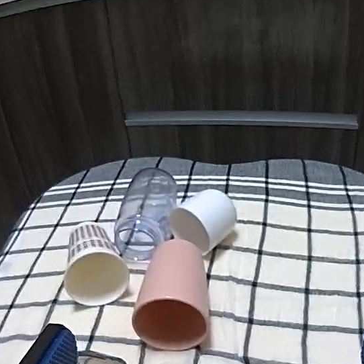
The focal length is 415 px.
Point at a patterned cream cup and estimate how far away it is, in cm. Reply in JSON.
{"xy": [95, 263], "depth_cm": 43.6}
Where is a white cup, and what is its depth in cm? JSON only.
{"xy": [207, 219], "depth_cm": 48.3}
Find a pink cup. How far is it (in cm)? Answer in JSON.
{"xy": [172, 297], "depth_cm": 36.8}
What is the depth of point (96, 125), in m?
1.059
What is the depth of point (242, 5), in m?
0.824
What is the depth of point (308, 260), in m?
0.498
